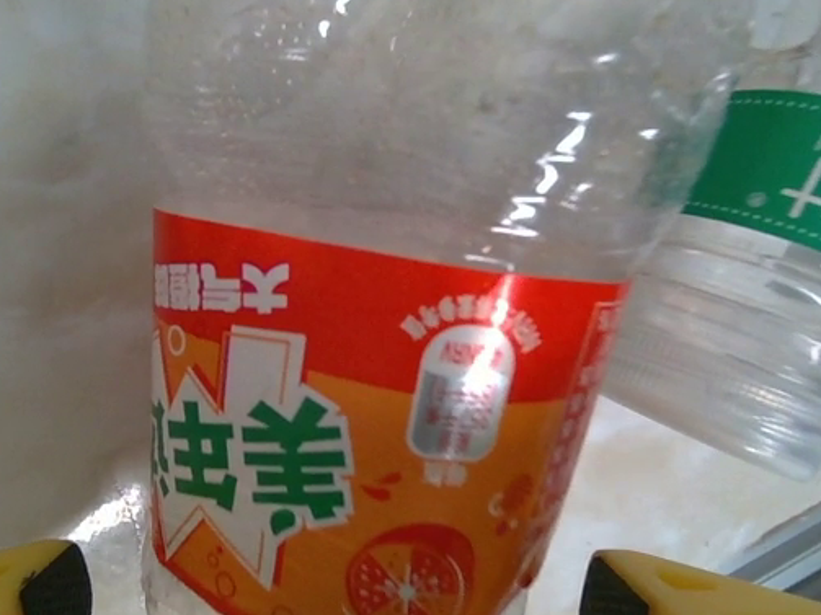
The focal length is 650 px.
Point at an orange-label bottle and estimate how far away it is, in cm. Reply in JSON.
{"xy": [371, 415], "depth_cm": 5.8}
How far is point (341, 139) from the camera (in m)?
0.10
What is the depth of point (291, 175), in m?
0.10
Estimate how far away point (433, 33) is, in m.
0.10
